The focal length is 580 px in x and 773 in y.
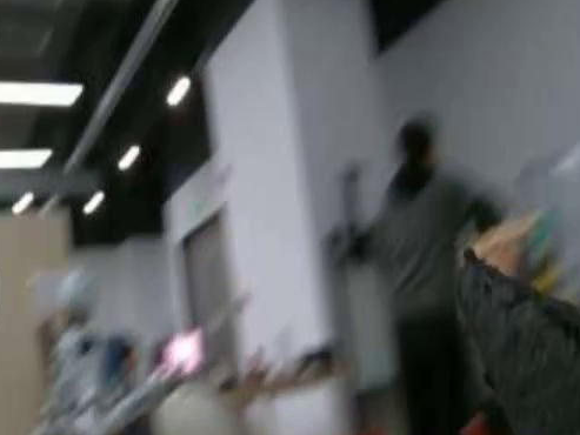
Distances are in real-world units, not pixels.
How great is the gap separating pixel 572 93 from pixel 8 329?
417.5cm

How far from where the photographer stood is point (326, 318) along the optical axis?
4268mm

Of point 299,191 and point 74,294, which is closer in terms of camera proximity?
point 74,294

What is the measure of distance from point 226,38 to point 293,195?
4.578ft

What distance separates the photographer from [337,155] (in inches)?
183.45

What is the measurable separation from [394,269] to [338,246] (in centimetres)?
141.6

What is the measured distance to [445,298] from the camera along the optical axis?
2878 mm

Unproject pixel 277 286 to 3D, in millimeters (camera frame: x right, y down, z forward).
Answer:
(-124, 416, 4694)

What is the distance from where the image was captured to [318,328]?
432.7 centimetres

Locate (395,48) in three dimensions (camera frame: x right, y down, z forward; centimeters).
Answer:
(95.2, -119.1, 581.2)

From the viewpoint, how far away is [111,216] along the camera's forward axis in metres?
7.018

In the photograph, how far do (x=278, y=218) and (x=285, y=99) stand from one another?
0.696 m

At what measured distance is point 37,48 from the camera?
5.277 metres

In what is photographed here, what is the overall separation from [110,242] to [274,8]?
136.42 inches

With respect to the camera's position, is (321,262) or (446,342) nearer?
(446,342)

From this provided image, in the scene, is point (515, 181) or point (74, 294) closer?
point (74, 294)

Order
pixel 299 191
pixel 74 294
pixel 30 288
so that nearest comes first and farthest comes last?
pixel 74 294 → pixel 30 288 → pixel 299 191

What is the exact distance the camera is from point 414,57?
18.530 feet

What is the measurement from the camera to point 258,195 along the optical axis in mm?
4869

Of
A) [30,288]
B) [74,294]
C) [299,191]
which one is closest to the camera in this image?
[74,294]

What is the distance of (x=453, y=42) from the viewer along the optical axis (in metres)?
5.341

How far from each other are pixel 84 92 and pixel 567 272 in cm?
479.4

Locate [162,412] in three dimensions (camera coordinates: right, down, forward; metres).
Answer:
(-0.712, 0.813, 3.082)
